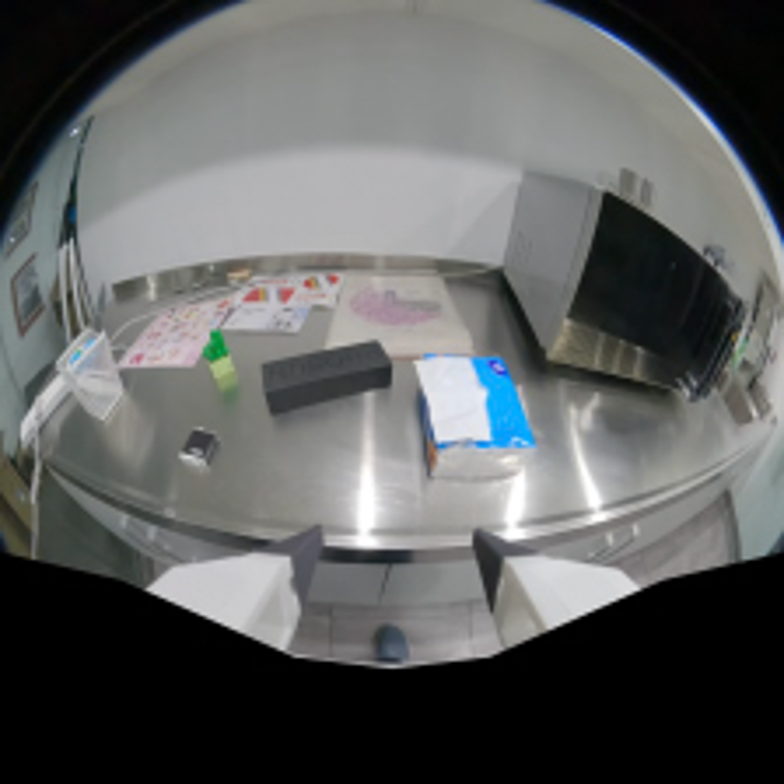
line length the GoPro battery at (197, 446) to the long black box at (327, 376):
0.17 m.
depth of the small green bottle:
0.37 m.
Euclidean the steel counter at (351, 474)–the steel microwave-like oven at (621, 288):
0.55 m.
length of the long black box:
0.16 m.
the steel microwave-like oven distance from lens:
0.41 m.
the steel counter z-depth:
0.30 m.
